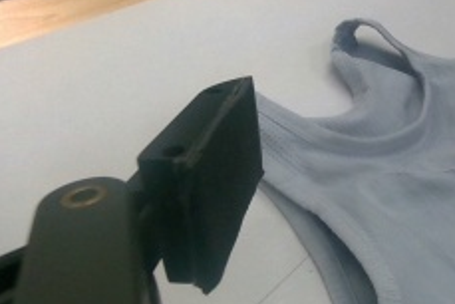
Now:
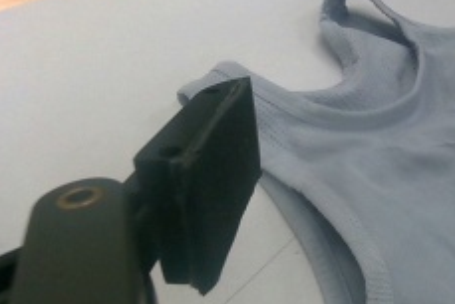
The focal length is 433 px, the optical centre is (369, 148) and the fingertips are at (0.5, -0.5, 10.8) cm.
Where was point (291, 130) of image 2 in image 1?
[305, 154]
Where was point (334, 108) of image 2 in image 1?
[346, 134]
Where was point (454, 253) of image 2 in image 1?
out of view
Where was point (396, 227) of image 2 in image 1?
[405, 248]
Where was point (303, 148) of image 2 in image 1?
[316, 171]
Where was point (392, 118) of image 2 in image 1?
[400, 144]
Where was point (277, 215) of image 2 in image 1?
[291, 235]
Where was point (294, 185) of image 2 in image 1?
[308, 207]
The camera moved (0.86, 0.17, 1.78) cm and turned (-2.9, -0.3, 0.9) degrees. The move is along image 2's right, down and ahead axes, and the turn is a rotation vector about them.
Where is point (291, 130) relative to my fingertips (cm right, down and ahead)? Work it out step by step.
Same point in image 1: (305, 154)
Lens distortion: small, but the parallax is too slight for a reliable depth
Estimated depth ~ 29.5 cm
Right of the camera = (x - centre x) * depth / focal length = (291 - 369) * 29.5 / 433 = -5.3 cm
Down from the camera = (y - centre y) * depth / focal length = (130 - 148) * 29.5 / 433 = -1.2 cm
Offset = (right, down, depth) - fingertips = (-5.3, -1.2, 29.5) - (0.5, -0.5, 10.8) = (-5.8, -0.7, 18.7) cm
If I closed now, would that point be between the fingertips? no
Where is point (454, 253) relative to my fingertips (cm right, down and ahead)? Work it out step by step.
Same point in image 1: out of view, so can't triangulate
Estimated depth ~ 25.9 cm
Right of the camera = (x - centre x) * depth / focal length = (454 - 369) * 25.9 / 433 = 5.1 cm
Down from the camera = (y - centre y) * depth / focal length = (253 - 148) * 25.9 / 433 = 6.3 cm
Offset = (right, down, depth) - fingertips = (5.1, 6.3, 25.9) - (0.5, -0.5, 10.8) = (4.6, 6.8, 15.1) cm
If I closed now, would that point be between the fingertips? no
